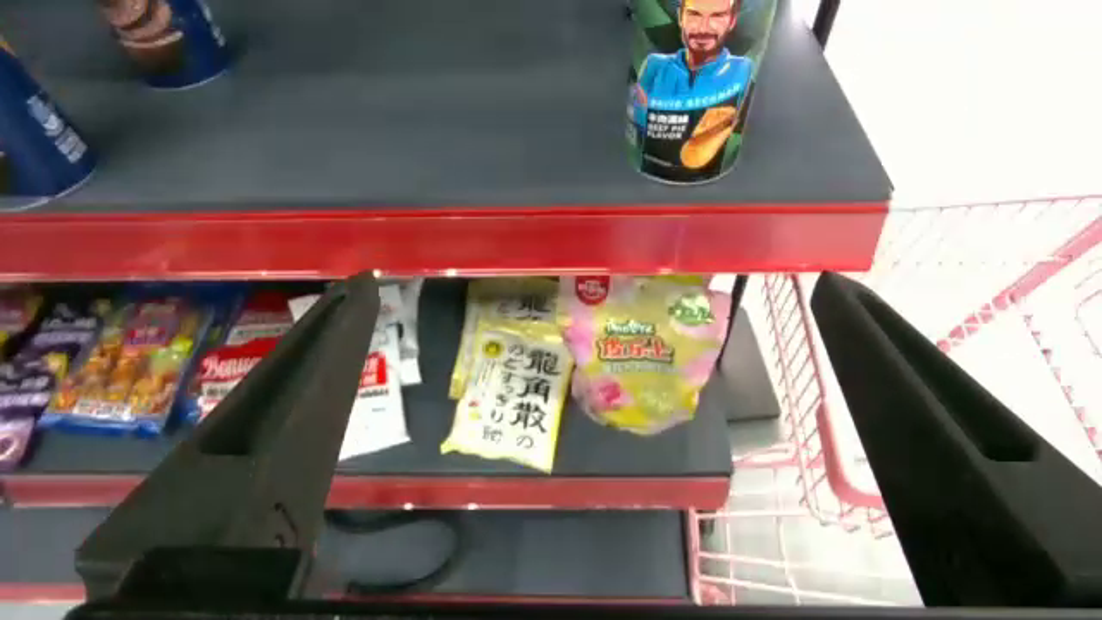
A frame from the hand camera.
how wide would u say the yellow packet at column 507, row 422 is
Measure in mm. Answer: ~123 mm
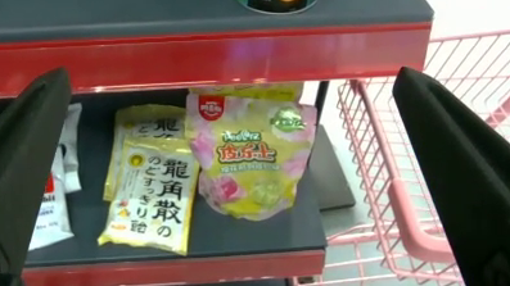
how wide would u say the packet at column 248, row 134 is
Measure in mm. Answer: ~156 mm
